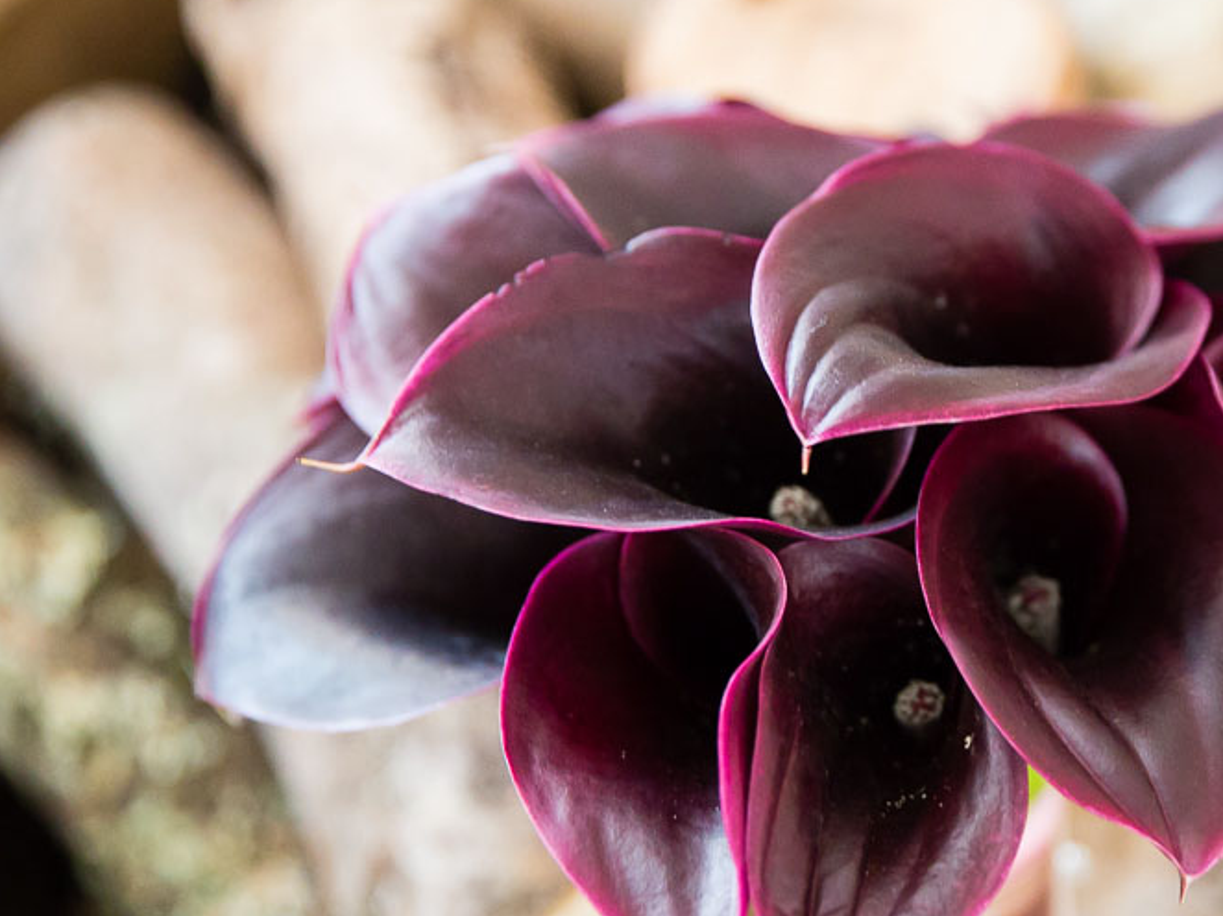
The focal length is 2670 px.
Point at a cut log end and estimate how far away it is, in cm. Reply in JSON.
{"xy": [859, 32], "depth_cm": 55.4}
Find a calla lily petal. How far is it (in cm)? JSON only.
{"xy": [621, 401], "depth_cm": 35.1}
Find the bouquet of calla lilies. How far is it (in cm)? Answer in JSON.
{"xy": [917, 495], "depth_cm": 35.3}
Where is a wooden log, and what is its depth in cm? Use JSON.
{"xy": [207, 423], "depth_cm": 55.2}
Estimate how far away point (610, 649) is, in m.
0.350
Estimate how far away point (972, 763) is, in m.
0.339
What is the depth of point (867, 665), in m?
0.348
